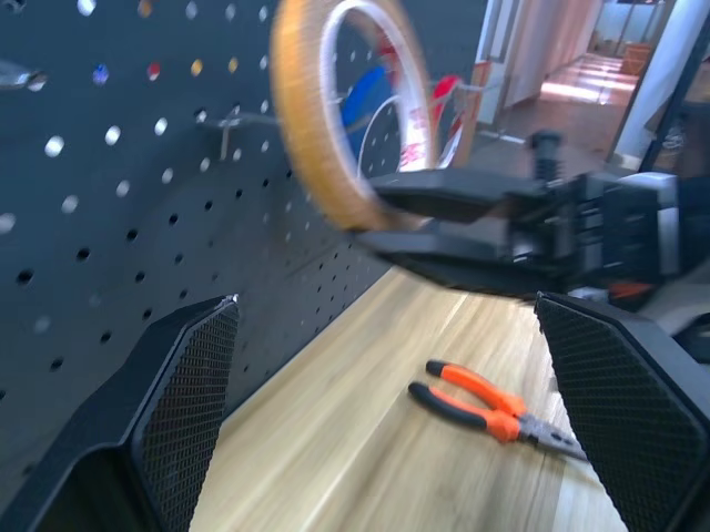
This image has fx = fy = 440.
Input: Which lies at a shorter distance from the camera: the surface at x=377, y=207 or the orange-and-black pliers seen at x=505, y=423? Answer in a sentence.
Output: Out of the surface at x=377, y=207 and the orange-and-black pliers seen at x=505, y=423, closest to the camera is the surface at x=377, y=207.
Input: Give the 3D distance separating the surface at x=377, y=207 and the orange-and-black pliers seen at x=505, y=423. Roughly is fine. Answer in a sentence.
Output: The distance of the surface at x=377, y=207 from the orange-and-black pliers seen at x=505, y=423 is about 245 mm.
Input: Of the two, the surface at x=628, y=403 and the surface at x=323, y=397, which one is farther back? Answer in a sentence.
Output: Of the two, the surface at x=628, y=403 and the surface at x=323, y=397, the farther is the surface at x=323, y=397.
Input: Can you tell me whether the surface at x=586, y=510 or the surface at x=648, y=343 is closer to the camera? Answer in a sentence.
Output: Measured from the camera, the closer of the surface at x=586, y=510 and the surface at x=648, y=343 is the surface at x=648, y=343.
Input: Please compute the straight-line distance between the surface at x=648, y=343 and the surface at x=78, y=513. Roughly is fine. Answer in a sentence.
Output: The vector from the surface at x=648, y=343 to the surface at x=78, y=513 has a length of 86 mm.
